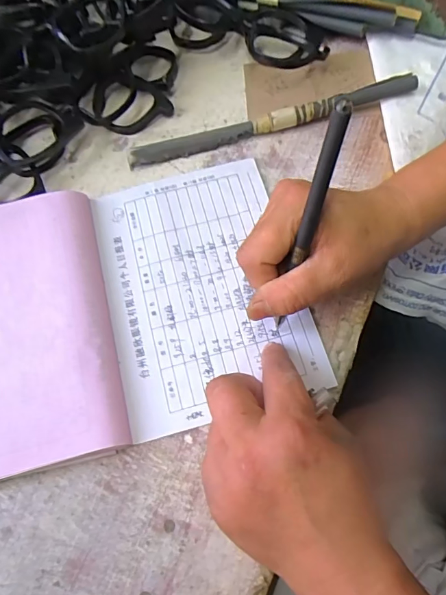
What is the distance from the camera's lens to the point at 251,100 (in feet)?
1.217

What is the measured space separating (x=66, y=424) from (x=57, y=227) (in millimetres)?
139

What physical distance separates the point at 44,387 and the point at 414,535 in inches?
12.01

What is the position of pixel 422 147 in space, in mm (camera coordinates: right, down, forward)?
(150, -109, 324)

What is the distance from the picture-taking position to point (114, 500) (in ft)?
0.767

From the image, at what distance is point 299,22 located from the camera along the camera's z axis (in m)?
0.395

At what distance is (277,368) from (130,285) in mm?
130

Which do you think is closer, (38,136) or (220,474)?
(220,474)

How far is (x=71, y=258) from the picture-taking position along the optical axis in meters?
0.296

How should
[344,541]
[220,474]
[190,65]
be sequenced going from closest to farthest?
1. [344,541]
2. [220,474]
3. [190,65]

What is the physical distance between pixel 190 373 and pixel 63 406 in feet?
0.254

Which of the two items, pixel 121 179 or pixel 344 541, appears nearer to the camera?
pixel 344 541

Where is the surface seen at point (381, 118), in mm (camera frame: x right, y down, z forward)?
(126, -137, 345)

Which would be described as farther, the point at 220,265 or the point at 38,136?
the point at 38,136

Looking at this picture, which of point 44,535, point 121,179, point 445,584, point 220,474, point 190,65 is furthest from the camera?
point 190,65

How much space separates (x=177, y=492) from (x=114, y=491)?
3.7cm

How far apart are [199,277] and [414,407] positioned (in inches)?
14.84

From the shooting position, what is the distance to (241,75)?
0.387 meters

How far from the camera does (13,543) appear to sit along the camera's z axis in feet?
0.751

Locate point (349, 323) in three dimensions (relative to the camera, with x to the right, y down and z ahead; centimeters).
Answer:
(8.3, 1.9, 26.8)

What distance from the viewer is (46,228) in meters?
0.309

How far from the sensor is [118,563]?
0.713 ft

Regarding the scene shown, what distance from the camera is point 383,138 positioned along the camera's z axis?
338 mm
